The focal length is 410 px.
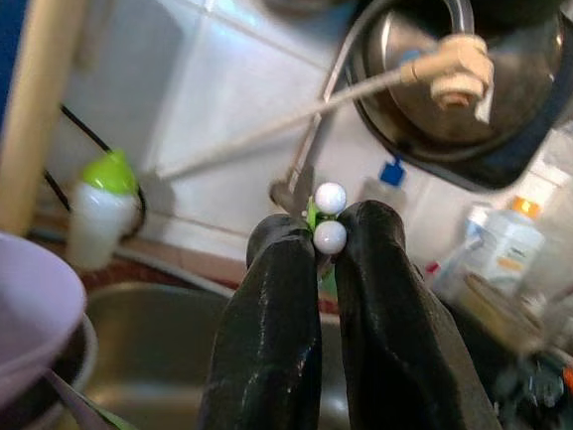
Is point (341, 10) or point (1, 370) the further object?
point (341, 10)

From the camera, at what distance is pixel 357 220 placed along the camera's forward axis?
0.091 meters

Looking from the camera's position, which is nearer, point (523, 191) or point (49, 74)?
point (49, 74)

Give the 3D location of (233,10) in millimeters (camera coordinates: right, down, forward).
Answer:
(-58, -227, 438)

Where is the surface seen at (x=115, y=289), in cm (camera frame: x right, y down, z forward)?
(-16.2, 7.1, 38.3)

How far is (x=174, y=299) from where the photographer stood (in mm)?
424

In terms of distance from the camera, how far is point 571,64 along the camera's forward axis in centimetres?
53.0

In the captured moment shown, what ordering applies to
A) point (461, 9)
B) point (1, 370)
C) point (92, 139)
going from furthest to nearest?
point (92, 139) > point (461, 9) > point (1, 370)

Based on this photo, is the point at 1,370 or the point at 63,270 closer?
the point at 1,370

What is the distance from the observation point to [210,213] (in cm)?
50.4

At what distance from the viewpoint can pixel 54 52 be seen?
27.2cm

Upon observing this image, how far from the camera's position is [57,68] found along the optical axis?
11.47 inches

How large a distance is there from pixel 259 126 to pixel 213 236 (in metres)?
0.152

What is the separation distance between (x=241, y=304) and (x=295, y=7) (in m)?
0.461

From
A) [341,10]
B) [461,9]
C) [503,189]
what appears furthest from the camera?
[503,189]

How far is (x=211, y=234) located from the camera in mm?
513

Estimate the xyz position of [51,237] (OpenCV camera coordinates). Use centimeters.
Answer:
(-23.1, 2.2, 39.3)

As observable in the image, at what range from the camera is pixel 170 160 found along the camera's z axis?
0.466 m

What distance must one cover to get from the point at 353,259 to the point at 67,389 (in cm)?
20.1

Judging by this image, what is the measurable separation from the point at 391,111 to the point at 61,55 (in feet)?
1.153

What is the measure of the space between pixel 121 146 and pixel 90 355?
0.866ft

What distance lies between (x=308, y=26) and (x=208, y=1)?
0.120 metres

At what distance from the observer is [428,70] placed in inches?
13.34
